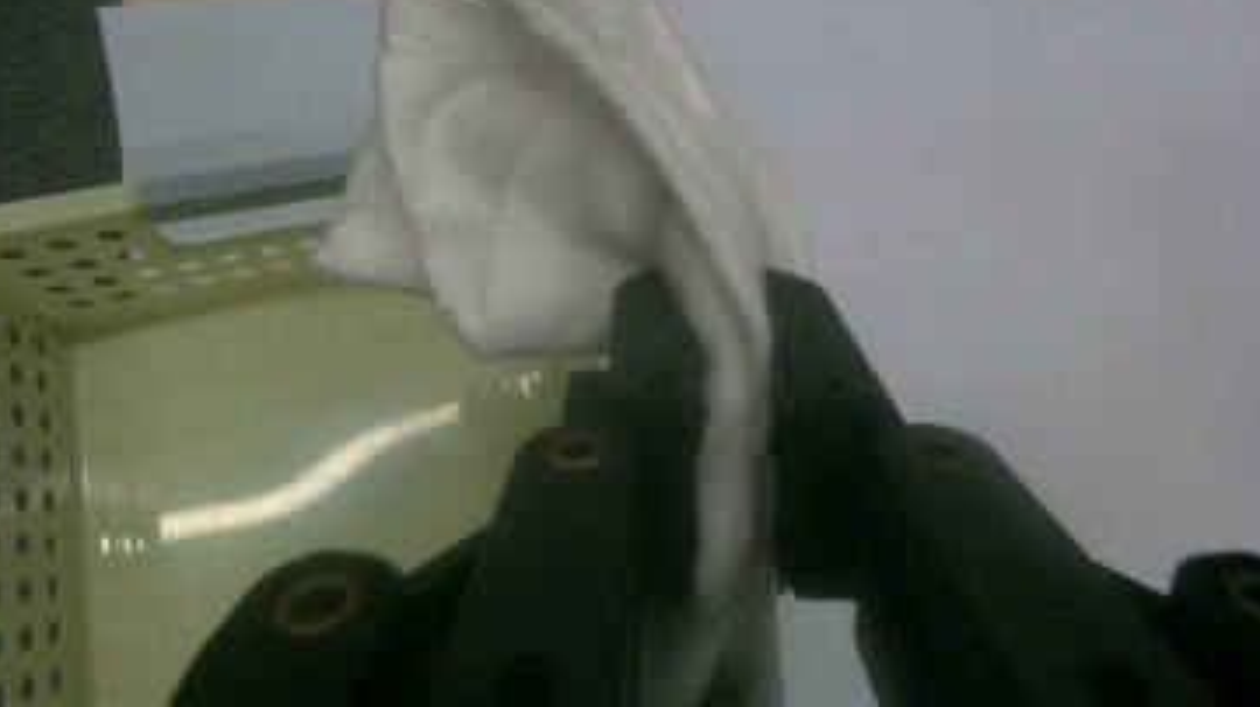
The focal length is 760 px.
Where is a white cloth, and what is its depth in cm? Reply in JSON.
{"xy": [561, 169], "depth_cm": 10.9}
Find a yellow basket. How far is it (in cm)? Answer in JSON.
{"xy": [190, 414], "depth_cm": 31.4}
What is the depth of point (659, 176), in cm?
10.0
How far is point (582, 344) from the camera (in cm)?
11.7
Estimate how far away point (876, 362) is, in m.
0.39
